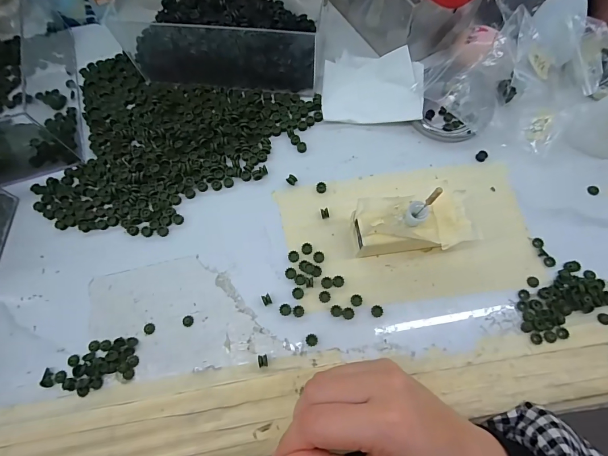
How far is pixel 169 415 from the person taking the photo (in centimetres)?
22.8

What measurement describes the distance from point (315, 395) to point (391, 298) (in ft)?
0.325

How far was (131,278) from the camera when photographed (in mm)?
270

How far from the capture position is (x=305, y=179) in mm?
296

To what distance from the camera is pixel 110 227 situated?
0.935 ft

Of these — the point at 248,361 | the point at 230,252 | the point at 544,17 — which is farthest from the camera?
the point at 544,17

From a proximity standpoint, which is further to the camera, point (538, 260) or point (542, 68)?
point (542, 68)

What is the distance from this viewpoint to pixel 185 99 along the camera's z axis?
323mm

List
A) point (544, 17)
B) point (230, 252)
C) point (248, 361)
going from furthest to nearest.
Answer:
point (544, 17), point (230, 252), point (248, 361)

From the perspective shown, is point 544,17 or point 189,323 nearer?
point 189,323

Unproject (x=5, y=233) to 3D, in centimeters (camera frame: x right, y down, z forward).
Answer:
(-25.5, 0.5, 28.6)

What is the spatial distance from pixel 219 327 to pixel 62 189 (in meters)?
0.188

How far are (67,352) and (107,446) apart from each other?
0.250 ft

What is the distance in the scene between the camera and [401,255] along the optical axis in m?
0.270

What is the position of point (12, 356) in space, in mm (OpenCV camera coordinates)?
(-219, 96, 252)

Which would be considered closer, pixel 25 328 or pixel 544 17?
pixel 25 328

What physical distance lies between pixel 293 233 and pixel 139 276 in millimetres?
129

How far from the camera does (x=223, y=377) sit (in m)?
0.243

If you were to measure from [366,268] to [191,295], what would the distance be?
140 millimetres

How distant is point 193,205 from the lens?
0.291 m

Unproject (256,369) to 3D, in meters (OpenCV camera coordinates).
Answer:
(-0.035, 0.103, 0.243)

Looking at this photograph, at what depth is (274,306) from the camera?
0.259 metres

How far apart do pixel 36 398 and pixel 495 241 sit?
0.367 metres
